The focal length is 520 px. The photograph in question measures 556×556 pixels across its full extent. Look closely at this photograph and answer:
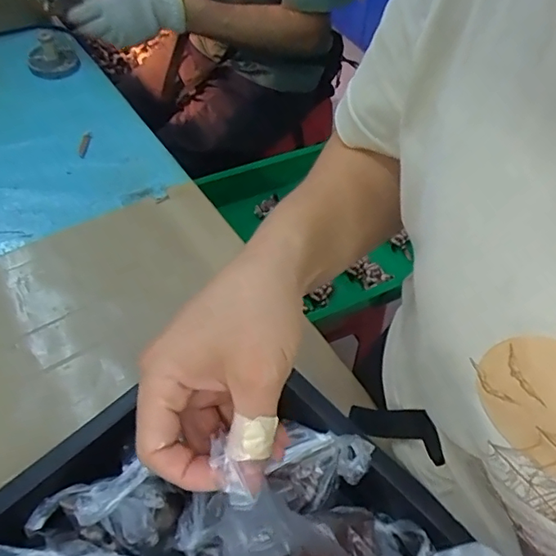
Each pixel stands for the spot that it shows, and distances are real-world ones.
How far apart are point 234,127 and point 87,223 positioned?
0.490 metres

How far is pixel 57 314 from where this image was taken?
1.926 ft

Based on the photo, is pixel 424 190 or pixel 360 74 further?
pixel 360 74

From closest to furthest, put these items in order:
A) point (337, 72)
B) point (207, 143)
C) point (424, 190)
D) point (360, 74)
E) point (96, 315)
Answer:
point (424, 190) → point (360, 74) → point (96, 315) → point (207, 143) → point (337, 72)

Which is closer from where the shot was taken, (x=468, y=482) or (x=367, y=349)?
(x=468, y=482)

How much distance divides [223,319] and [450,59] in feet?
0.500

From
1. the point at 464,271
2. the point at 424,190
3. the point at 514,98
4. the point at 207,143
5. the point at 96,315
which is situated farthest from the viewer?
the point at 207,143

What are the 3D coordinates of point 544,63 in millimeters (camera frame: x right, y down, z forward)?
(95, -76, 185)

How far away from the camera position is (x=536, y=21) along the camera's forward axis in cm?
18.6

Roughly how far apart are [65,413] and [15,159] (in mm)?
384

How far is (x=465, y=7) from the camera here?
21.5 cm

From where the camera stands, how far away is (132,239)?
66.4 centimetres

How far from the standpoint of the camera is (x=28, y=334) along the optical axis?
573 millimetres

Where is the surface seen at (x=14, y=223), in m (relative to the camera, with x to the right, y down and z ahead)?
(-0.336, -0.069, 0.663)

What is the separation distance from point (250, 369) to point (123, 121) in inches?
27.05

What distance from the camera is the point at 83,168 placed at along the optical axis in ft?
2.395

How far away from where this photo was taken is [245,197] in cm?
106.7

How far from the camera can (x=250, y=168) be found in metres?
1.034

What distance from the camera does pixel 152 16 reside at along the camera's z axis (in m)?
0.860

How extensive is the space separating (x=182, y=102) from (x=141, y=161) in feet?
1.410

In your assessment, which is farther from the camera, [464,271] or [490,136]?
[464,271]

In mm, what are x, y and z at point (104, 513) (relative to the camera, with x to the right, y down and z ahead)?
(-129, 174, 386)

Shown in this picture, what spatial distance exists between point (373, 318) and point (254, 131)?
65.2 cm
